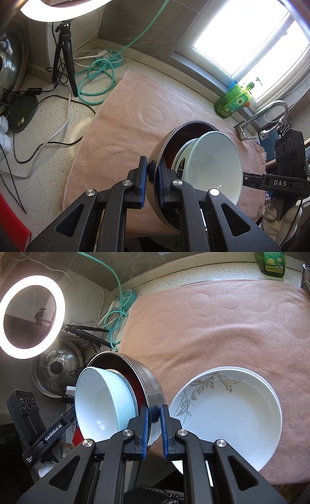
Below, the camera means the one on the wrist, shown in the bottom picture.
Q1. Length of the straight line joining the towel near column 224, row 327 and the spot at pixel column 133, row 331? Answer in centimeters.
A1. approximately 25.0 centimeters

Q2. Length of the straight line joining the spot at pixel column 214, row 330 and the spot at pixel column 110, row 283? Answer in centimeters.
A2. approximately 54.6 centimeters

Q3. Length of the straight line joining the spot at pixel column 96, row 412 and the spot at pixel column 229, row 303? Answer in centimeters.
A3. approximately 32.0 centimeters

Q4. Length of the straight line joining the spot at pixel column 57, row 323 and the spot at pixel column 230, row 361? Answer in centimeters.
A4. approximately 47.9 centimeters

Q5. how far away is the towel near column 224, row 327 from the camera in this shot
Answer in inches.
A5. approximately 7.9 inches

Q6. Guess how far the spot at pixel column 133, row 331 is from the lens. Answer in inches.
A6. approximately 13.9 inches

